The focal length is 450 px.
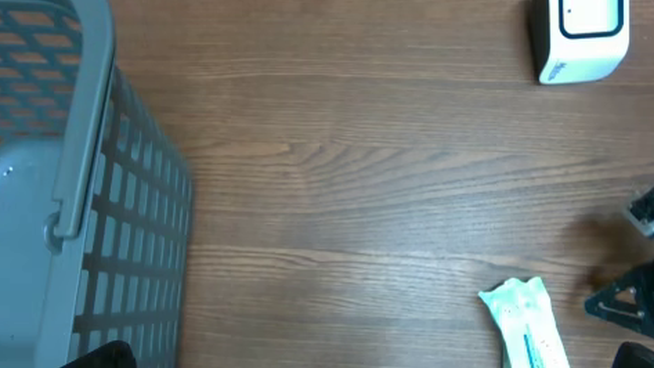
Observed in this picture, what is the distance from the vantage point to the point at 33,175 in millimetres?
529

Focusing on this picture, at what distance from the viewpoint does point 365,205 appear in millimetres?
508

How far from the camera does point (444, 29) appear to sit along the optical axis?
0.558 meters

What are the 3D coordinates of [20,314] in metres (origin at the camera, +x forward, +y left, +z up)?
(0.491, 0.321, -0.138)

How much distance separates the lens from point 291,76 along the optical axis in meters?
0.556

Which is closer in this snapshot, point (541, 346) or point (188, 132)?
point (541, 346)

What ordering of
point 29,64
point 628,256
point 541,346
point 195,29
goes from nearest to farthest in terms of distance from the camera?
point 29,64 → point 541,346 → point 628,256 → point 195,29

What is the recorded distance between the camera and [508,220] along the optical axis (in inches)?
19.38

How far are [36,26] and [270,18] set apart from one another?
0.303 m

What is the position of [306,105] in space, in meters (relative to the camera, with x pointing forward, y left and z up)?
(0.544, 0.023, 0.092)

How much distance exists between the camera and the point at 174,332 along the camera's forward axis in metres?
0.442

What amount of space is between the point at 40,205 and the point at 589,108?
2.104ft

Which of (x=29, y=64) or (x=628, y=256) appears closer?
(x=29, y=64)

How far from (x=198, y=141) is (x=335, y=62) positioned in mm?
188

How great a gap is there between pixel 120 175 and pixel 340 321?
0.893 feet

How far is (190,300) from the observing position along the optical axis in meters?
0.494

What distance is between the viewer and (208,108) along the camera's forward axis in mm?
552
